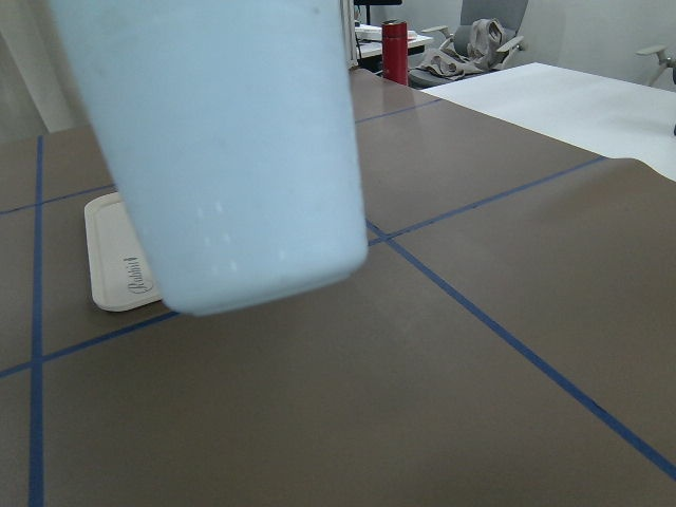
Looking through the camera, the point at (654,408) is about 37 cm away.
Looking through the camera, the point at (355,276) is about 55 cm away.
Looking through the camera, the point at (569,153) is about 77 cm away.
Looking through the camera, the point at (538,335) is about 45 cm away.
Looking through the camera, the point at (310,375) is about 43 cm away.
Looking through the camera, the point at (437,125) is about 93 cm away.
